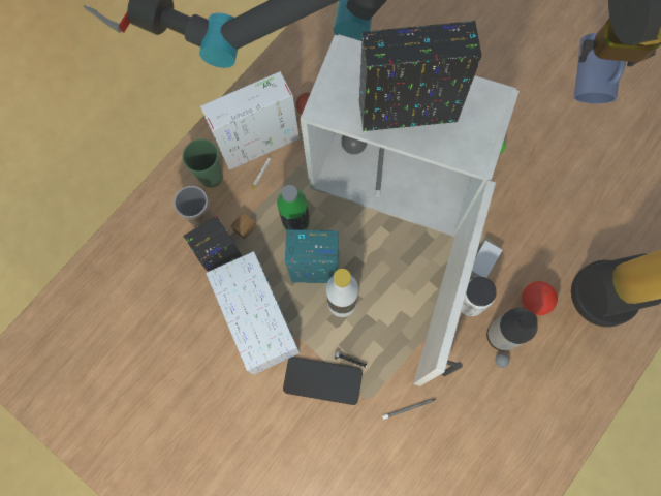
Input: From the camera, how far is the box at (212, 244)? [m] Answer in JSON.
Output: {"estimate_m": 1.2}
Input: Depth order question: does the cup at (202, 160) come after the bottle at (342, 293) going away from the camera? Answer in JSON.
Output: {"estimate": true}
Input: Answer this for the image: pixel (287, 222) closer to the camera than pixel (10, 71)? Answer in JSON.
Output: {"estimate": true}
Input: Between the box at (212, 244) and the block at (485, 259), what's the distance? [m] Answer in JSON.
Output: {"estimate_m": 0.6}
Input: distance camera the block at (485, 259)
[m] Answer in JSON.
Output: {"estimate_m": 1.3}
